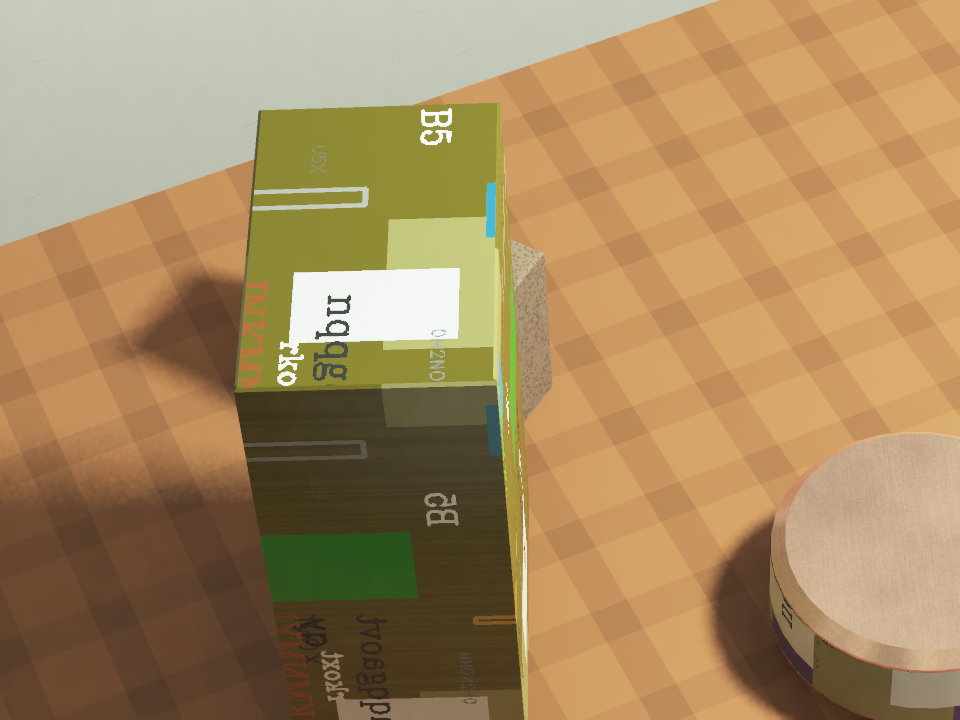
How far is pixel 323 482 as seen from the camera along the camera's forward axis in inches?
30.29

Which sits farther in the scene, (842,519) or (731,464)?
(731,464)

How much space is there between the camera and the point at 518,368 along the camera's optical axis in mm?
875

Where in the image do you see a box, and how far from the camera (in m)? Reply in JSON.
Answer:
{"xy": [387, 411], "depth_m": 0.748}

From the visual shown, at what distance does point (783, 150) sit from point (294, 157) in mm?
268

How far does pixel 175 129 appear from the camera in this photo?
1.344 meters

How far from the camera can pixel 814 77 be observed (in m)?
1.039

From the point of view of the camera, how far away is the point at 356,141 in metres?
0.797

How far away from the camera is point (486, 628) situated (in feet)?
2.673

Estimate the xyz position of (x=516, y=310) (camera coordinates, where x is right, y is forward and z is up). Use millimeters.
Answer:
(11, 907, 15)

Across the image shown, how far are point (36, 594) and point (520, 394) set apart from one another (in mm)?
158

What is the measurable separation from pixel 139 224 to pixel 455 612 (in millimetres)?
254

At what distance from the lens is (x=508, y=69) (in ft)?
4.602

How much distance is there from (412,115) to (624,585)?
17.5 centimetres

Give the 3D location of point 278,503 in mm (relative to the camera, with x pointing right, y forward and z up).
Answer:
(-51, 776, -36)

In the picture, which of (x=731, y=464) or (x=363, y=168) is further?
(x=731, y=464)

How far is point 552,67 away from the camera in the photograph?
105.0cm

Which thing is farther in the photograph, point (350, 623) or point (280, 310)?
point (350, 623)
